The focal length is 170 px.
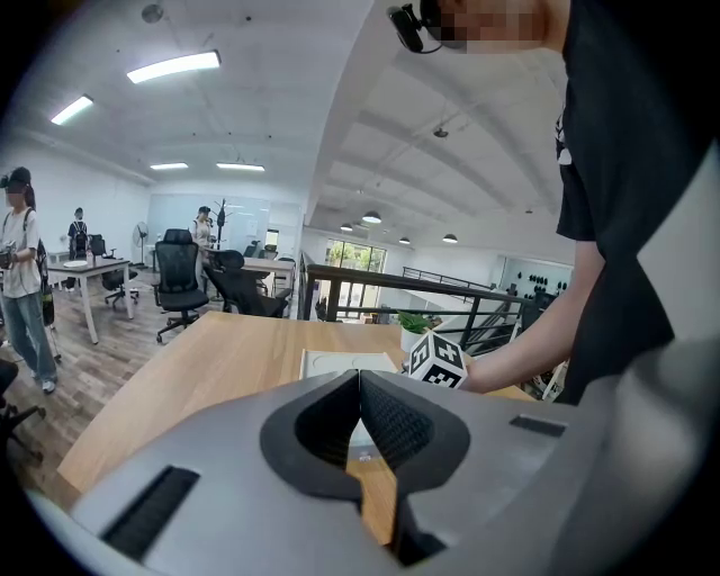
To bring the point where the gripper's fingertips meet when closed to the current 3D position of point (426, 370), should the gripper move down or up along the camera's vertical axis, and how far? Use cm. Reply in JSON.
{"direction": "down", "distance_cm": 6.3}

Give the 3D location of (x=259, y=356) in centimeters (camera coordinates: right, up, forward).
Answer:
(-32.6, -21.8, 47.9)

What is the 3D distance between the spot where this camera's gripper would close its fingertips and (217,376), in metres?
0.486

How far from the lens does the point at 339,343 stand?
2.185ft

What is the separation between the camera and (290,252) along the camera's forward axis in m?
5.262

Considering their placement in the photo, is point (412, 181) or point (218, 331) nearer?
point (218, 331)

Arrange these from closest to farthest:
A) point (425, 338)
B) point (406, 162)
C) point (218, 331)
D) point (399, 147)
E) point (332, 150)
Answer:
1. point (425, 338)
2. point (218, 331)
3. point (332, 150)
4. point (399, 147)
5. point (406, 162)

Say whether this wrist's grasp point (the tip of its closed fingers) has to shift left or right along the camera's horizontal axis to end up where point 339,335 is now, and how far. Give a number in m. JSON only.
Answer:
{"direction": "left", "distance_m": 0.103}

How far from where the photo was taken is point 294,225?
515.7 cm

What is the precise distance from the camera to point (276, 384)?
15.28 inches

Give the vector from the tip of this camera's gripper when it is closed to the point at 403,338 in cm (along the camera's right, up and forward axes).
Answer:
(17.3, -15.9, 58.8)

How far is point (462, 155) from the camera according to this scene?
2.955 meters

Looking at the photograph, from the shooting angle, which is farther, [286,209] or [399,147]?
[286,209]

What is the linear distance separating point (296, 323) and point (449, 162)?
4701 millimetres

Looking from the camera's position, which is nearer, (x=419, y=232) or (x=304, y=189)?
(x=304, y=189)

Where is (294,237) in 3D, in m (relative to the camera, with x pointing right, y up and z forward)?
(-2.169, 1.648, 5.221)

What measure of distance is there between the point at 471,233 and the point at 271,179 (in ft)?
24.148

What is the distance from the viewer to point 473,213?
18.187 feet

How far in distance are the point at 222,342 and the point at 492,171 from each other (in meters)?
5.503

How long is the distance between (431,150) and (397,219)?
4064 mm

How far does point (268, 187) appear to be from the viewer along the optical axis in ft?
14.663

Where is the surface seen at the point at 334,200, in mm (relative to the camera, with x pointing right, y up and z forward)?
(-1010, 3405, 6137)

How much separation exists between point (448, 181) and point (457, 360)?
561.3 centimetres

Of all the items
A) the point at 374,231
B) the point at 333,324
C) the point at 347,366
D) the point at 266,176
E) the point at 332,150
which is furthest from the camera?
the point at 374,231

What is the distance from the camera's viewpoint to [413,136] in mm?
2741

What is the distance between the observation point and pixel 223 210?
2.225m

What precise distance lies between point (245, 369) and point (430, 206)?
6.990m
